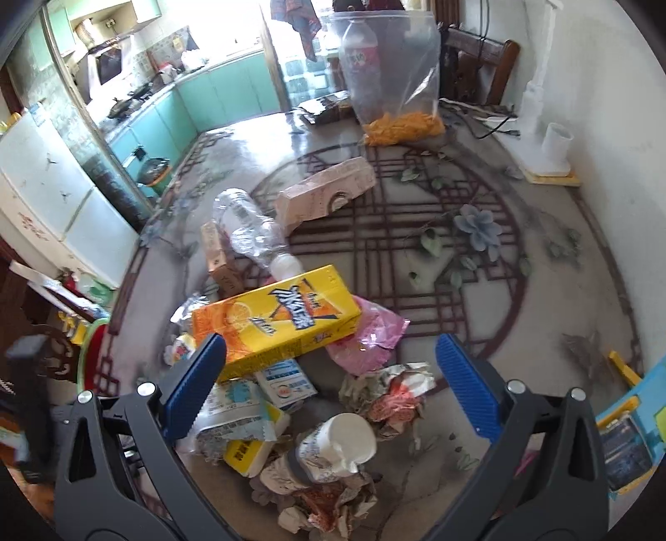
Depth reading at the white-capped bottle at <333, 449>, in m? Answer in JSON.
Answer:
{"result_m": 0.14}
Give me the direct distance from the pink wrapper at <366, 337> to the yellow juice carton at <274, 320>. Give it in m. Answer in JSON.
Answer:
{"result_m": 0.08}
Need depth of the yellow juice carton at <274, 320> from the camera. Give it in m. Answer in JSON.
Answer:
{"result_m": 0.19}
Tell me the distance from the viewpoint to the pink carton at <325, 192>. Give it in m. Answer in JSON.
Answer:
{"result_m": 0.32}
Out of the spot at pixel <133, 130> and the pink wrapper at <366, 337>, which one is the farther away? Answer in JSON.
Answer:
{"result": "spot at pixel <133, 130>"}
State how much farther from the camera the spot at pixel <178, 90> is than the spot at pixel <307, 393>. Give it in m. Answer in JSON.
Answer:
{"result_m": 1.70}
